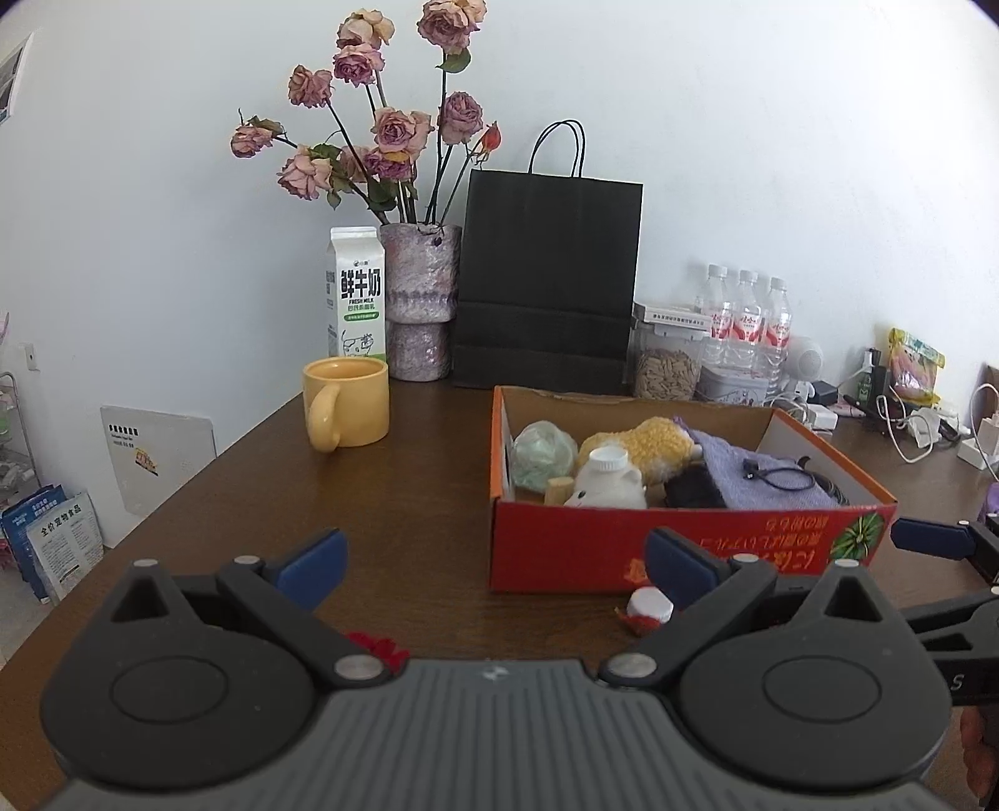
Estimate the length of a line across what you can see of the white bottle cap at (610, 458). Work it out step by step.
Real size ≈ 3.0 cm
Edges: (589, 458), (628, 458)
Size in the image = 628 − 589 = 39 px
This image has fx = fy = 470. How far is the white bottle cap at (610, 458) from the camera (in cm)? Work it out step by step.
Depth = focal length × real size ÷ size in the image = 470 × 3.0 ÷ 39 = 36.2 cm
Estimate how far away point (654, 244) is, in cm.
71.2
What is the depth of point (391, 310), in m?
0.66
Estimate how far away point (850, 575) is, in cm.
7.1
